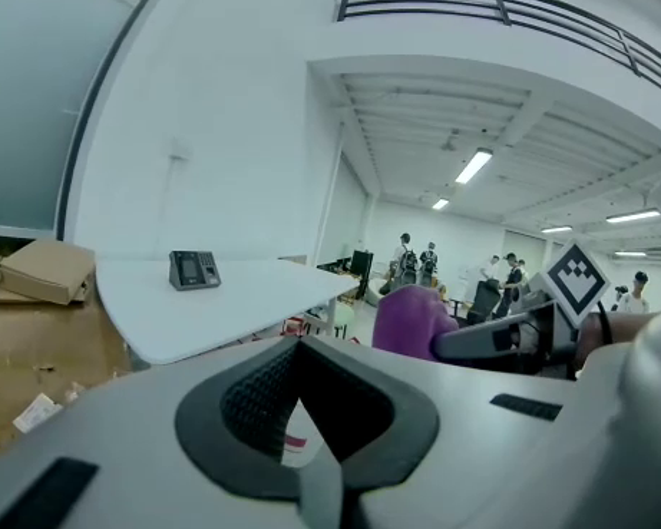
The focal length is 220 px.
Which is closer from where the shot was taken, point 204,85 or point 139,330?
point 139,330

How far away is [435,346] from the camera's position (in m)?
0.217

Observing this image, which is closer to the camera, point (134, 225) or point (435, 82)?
point (134, 225)

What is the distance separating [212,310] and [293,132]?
1.569 meters

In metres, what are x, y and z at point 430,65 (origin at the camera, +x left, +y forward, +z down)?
(-0.841, 1.206, -1.474)

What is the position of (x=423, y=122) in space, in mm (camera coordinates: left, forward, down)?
(-1305, 2453, -1829)

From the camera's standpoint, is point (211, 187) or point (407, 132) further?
point (407, 132)

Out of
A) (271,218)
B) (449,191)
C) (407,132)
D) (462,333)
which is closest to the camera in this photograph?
(462,333)

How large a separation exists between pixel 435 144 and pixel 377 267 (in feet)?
11.274

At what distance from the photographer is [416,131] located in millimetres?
2722

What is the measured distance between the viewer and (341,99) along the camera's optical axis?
203.5 cm

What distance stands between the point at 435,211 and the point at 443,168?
6.161 ft

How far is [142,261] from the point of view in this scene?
0.677m

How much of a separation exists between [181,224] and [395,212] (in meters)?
5.566

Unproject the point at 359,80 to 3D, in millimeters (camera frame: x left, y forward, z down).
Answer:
(-389, 1891, -1984)

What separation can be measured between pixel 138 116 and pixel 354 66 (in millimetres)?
1727

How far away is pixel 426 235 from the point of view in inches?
218.43

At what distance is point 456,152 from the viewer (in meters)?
3.022

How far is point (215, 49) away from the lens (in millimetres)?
649

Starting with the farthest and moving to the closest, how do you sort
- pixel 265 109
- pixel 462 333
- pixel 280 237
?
pixel 280 237 > pixel 265 109 > pixel 462 333

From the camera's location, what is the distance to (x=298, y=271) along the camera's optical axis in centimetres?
123.5

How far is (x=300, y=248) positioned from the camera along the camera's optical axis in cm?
225.4

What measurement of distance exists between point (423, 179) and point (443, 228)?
1535 millimetres
